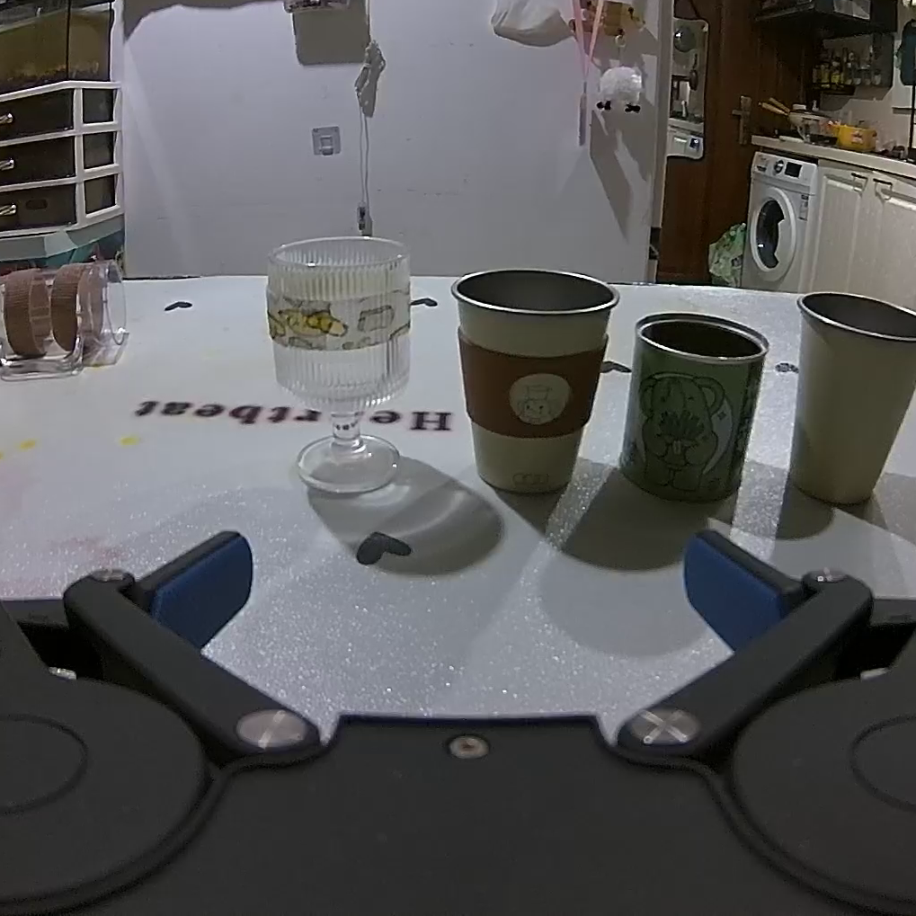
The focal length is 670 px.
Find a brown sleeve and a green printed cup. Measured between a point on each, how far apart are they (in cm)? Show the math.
Brown sleeve: pixel (531, 391), depth ≈ 32.0 cm
Green printed cup: pixel (695, 413), depth ≈ 32.6 cm
Gap across the image ≈ 8.5 cm
Depth gap = 32.6 - 32.0 = 0.6 cm
Distance = √(gap across the image² + depth gap²) = √(8.5² + 0.6²) = 8.5 cm
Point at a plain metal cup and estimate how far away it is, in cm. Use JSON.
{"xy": [859, 404], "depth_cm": 30.8}
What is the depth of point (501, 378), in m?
0.322
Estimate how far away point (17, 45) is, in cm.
100.2
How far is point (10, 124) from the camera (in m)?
1.019
